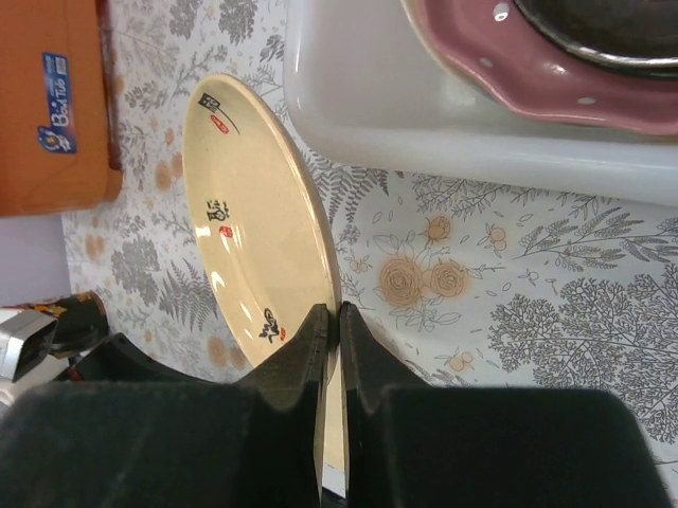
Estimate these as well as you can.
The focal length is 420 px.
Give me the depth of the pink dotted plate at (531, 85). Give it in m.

Approx. 0.171 m

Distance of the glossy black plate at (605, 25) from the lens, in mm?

Approx. 147 mm

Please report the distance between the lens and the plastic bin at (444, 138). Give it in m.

Approx. 0.176 m

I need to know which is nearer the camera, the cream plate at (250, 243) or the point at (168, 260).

The cream plate at (250, 243)

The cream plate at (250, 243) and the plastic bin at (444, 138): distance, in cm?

Approx. 11.8 cm

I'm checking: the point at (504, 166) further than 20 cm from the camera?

No

